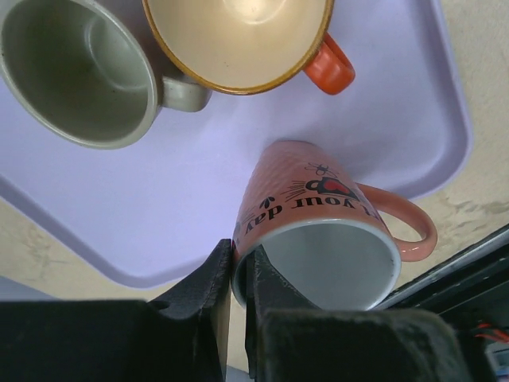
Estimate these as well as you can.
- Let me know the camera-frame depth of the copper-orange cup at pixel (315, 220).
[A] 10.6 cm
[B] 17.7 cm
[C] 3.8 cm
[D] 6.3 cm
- [A]
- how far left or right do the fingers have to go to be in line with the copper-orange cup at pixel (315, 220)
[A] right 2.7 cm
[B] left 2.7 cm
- [A]
